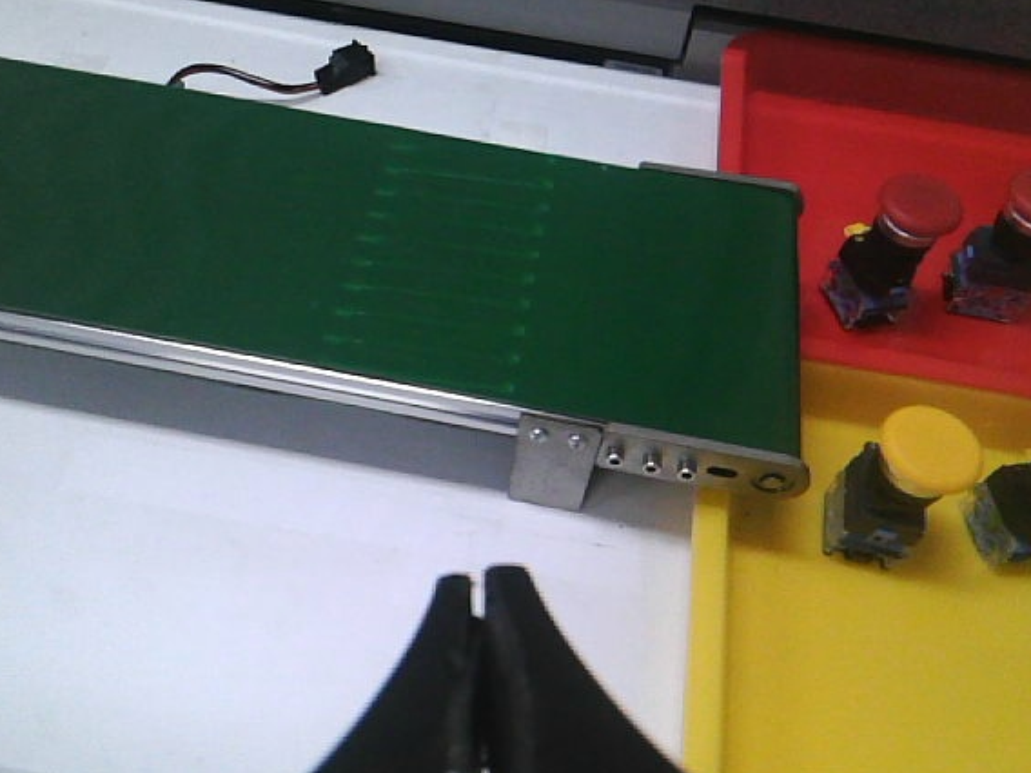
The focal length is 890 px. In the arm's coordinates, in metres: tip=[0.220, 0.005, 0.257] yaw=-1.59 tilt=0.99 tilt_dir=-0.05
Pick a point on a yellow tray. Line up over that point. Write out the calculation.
Yellow tray: pixel (873, 708)
Where the gripper would land: below the image
Error right in the image ≈ 0.163 m
Error up in the image ≈ 0.067 m
Image right, in the arm's axes = (cos(yaw), sin(yaw)) = (cos(-1.59), sin(-1.59)) = (-0.019, -1.000)
Image up, in the arm's axes = (-sin(yaw), cos(yaw)) = (1.000, -0.019)
Move = error right × image right + error up × image up = 0.163 × (-0.019, -1.000) + 0.067 × (1.000, -0.019) = (0.064, -0.164) m
Target = tip + move = (0.220, 0.005) + (0.064, -0.164) = (0.284, -0.159) m
Distance to move = √(0.064² + (-0.164)²) = 0.176 m
Lined up before the move (within 0.02 m)? 0.176 ≥ 0.02, so no
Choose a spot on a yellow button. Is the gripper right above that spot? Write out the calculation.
Yellow button: pixel (930, 452)
Where the gripper would land: below the image
Error right in the image ≈ 0.172 m
Error up in the image ≈ 0.138 m
Image right, in the arm's axes = (cos(yaw), sin(yaw)) = (cos(-1.59), sin(-1.59)) = (-0.019, -1.000)
Image up, in the arm's axes = (-sin(yaw), cos(yaw)) = (1.000, -0.019)
Move = error right × image right + error up × image up = 0.172 × (-0.019, -1.000) + 0.138 × (1.000, -0.019) = (0.135, -0.175) m
Target = tip + move = (0.220, 0.005) + (0.135, -0.175) = (0.355, -0.170) m
Distance to move = √(0.135² + (-0.175)²) = 0.221 m
Lined up (within 0.02 m)? 0.221 ≥ 0.02, so no
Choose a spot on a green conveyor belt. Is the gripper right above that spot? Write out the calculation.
Green conveyor belt: pixel (540, 282)
Where the gripper would land: below the image
Error right in the image ≈ 0.032 m
Error up in the image ≈ 0.226 m
Image right, in the arm's axes = (cos(yaw), sin(yaw)) = (cos(-1.59), sin(-1.59)) = (-0.019, -1.000)
Image up, in the arm's axes = (-sin(yaw), cos(yaw)) = (1.000, -0.019)
Move = error right × image right + error up × image up = 0.032 × (-0.019, -1.000) + 0.226 × (1.000, -0.019) = (0.225, -0.036) m
Target = tip + move = (0.220, 0.005) + (0.225, -0.036) = (0.445, -0.031) m
Distance to move = √(0.225² + (-0.036)²) = 0.228 m
Lined up (within 0.02 m)? 0.228 ≥ 0.02, so no
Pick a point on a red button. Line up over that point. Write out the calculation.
Red button: pixel (919, 204)
Where the gripper would land: below the image
Error right in the image ≈ 0.206 m
Error up in the image ≈ 0.269 m
Image right, in the arm's axes = (cos(yaw), sin(yaw)) = (cos(-1.59), sin(-1.59)) = (-0.019, -1.000)
Image up, in the arm's axes = (-sin(yaw), cos(yaw)) = (1.000, -0.019)
Move = error right × image right + error up × image up = 0.206 × (-0.019, -1.000) + 0.269 × (1.000, -0.019) = (0.265, -0.211) m
Target = tip + move = (0.220, 0.005) + (0.265, -0.211) = (0.485, -0.206) m
Distance to move = √(0.265² + (-0.211)²) = 0.339 m
Lined up before the move (within 0.02 m)? 0.339 ≥ 0.02, so no
